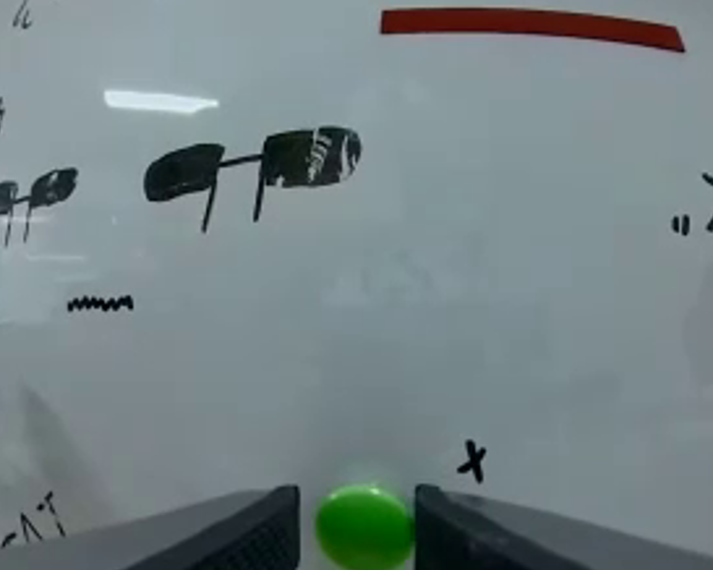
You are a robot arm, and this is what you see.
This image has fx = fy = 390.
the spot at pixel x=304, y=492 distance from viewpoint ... 11.4 centimetres.
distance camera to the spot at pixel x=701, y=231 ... 9.6 centimetres.
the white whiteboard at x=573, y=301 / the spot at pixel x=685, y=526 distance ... 8.2 centimetres.
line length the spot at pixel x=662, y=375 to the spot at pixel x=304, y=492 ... 11.3 centimetres.
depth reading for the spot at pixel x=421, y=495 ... 9.5 centimetres.
